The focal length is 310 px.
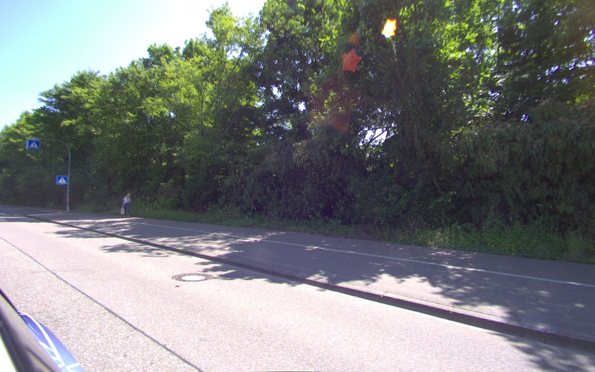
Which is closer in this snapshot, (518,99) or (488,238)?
(488,238)

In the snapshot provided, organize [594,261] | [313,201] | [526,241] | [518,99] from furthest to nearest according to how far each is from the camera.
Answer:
[313,201]
[518,99]
[526,241]
[594,261]

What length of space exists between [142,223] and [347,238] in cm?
1213

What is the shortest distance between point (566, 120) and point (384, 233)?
536 centimetres

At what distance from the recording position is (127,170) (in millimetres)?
23838

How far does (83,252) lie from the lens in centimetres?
837

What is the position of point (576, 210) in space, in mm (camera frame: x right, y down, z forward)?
(7288, 642, 7940)

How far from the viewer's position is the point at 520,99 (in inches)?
357

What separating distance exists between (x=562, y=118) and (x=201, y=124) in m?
17.5

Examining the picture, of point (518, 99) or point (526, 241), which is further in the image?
point (518, 99)

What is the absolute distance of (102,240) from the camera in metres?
11.4

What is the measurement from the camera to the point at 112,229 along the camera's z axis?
14499 mm

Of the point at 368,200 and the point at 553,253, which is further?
the point at 368,200

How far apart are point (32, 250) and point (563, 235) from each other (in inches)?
564

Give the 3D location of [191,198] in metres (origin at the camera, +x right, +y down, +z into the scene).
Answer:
(-6.12, 0.78, 18.64)

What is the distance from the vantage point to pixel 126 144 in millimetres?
23192

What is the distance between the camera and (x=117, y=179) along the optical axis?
24.9 meters

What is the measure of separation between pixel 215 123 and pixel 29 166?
35091 mm

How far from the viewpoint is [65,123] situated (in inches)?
1073

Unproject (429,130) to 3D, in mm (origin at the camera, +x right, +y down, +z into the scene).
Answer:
(4072, -1574, 9215)

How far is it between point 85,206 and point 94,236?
68.8ft

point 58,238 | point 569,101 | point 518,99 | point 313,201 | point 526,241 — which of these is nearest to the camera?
point 569,101

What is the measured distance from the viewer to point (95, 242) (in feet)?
34.9
